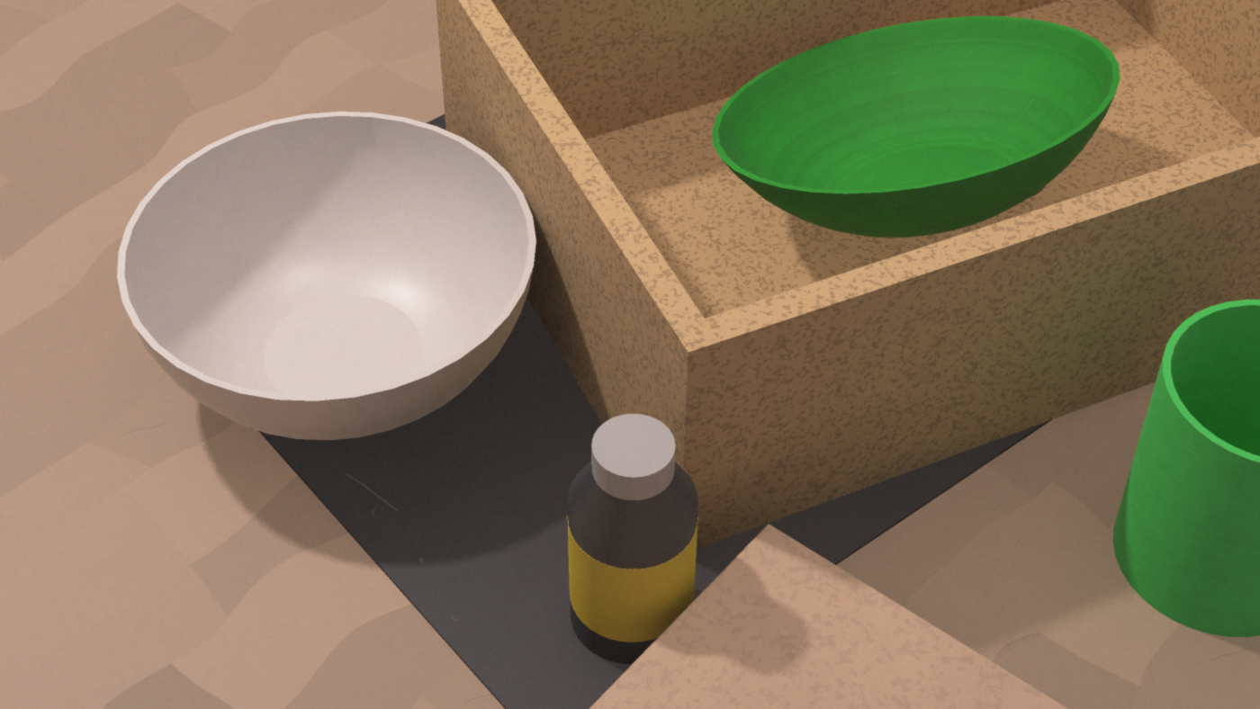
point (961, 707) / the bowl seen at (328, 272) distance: 36 centimetres
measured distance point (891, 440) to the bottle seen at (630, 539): 15 centimetres
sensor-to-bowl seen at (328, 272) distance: 92 centimetres
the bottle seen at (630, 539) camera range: 73 centimetres
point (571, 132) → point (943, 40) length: 24 centimetres
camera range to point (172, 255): 88 centimetres
